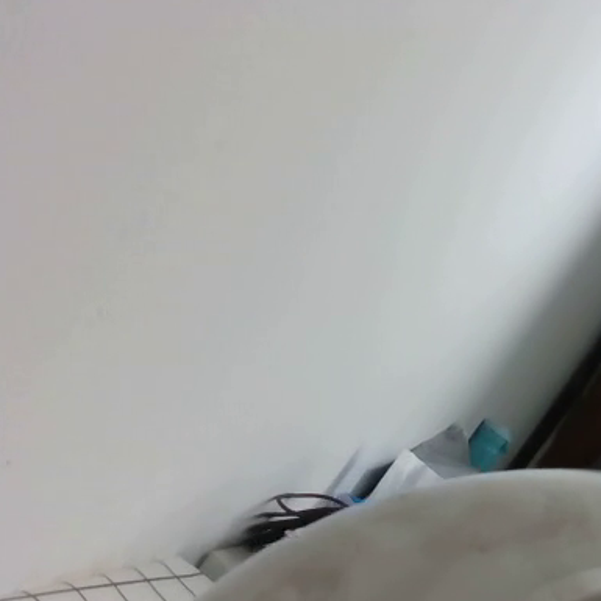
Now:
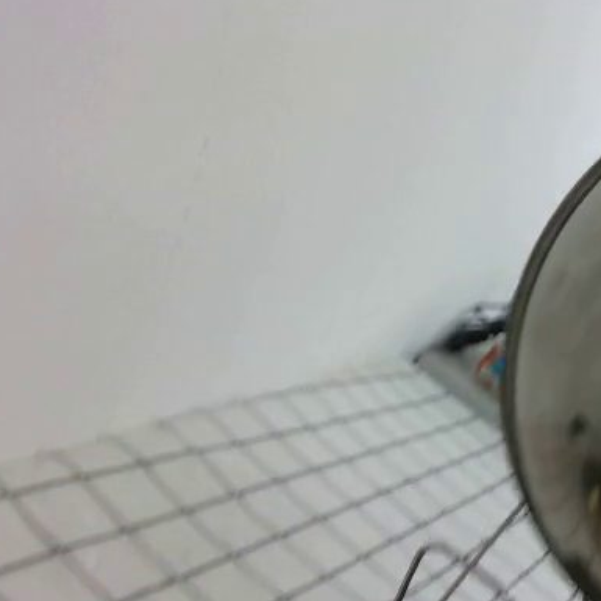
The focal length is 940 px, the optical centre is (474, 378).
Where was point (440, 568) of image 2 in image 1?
out of view
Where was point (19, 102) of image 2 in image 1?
out of view
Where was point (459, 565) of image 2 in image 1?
out of view
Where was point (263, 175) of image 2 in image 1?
out of view
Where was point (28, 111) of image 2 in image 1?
out of view
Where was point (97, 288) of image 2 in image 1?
out of view
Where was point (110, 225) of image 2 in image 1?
out of view
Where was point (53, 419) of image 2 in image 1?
out of view
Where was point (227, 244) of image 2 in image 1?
out of view
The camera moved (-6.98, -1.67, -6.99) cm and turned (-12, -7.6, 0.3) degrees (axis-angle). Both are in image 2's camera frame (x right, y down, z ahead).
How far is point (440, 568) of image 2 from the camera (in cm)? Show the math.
Same point in image 1: out of view, so can't triangulate
Depth ~ 76.9 cm
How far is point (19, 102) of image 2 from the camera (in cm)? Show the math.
Same point in image 1: out of view, so can't triangulate
Depth ~ 38.7 cm
